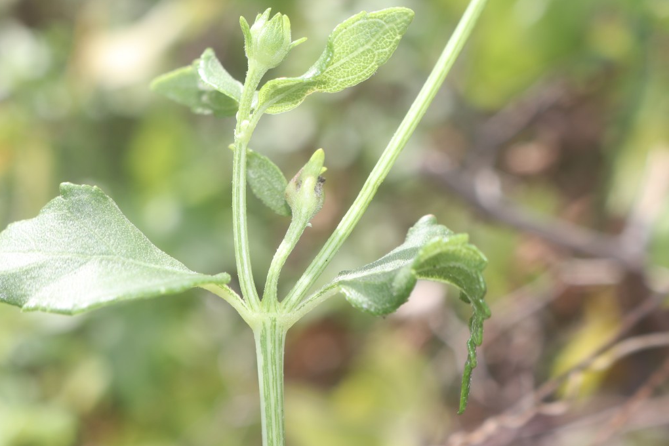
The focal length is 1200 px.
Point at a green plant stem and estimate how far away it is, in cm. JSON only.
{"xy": [241, 188], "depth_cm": 15.3}
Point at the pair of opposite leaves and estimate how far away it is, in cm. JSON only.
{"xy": [136, 267], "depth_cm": 14.9}
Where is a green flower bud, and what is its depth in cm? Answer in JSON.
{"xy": [307, 189], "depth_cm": 15.8}
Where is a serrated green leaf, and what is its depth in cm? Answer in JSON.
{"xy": [75, 259], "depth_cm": 15.1}
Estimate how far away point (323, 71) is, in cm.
15.7
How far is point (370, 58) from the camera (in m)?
0.160
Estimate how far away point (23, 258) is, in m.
0.151
